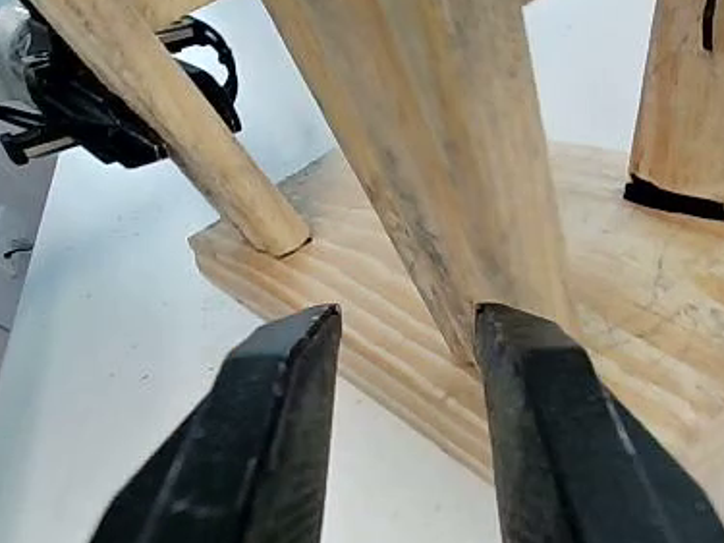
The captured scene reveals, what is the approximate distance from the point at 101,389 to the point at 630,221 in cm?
29.2

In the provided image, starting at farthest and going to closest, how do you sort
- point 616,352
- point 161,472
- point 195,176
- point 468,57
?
point 195,176, point 616,352, point 468,57, point 161,472

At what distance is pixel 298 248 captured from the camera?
0.28 meters

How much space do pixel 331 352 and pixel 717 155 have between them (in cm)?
14.5

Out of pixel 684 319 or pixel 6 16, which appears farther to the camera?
pixel 6 16

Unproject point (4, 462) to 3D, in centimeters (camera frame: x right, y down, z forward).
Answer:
(-20.0, 10.8, 33.9)

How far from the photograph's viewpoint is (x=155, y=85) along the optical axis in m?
0.24

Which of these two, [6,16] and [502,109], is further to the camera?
[6,16]

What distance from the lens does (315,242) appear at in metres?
0.28

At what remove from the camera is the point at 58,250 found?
0.50 metres

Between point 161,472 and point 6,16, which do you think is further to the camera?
point 6,16

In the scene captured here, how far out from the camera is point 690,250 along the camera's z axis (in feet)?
0.61

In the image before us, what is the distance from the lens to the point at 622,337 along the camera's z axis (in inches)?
6.77

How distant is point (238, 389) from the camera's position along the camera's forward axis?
0.229 ft

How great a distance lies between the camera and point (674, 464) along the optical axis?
5.9cm

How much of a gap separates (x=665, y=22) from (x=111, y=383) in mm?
319

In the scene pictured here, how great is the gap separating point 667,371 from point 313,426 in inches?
4.88

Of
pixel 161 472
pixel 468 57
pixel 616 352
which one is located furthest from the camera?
pixel 616 352

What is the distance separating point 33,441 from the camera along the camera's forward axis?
33.8cm

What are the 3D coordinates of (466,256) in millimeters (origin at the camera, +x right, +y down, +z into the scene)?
(22, -3, 121)

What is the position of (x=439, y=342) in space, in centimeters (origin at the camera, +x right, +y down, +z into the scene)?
(2.8, 2.5, 20.5)

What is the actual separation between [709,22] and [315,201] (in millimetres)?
199

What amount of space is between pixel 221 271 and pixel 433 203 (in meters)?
0.21
